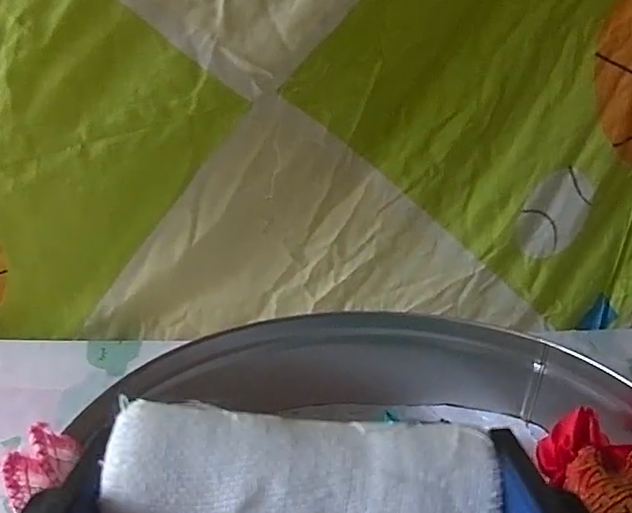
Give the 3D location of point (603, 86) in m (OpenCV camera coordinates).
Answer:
(0.206, -0.125, 0.335)

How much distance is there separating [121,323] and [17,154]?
0.146 meters

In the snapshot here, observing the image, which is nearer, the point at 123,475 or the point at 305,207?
the point at 123,475

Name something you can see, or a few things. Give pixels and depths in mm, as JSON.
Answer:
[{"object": "round metal basin", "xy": [409, 333], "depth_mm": 282}, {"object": "rolled white towel", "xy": [298, 509], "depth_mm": 89}]

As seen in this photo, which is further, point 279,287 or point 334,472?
point 279,287

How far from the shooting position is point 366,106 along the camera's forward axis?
0.331 meters

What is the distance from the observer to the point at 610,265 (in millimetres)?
392

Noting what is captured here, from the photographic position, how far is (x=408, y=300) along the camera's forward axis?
39.0 centimetres

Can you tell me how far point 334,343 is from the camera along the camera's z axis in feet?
0.924

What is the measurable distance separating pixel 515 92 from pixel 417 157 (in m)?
0.083

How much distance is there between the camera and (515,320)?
0.399 meters

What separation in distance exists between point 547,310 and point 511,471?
0.340 metres

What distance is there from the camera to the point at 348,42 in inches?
11.98

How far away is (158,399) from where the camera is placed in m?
0.234

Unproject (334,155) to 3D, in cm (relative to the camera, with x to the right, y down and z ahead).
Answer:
(1.2, -6.5, 34.3)

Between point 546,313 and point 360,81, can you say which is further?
point 546,313

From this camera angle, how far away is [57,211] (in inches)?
12.51

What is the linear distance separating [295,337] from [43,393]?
0.179m
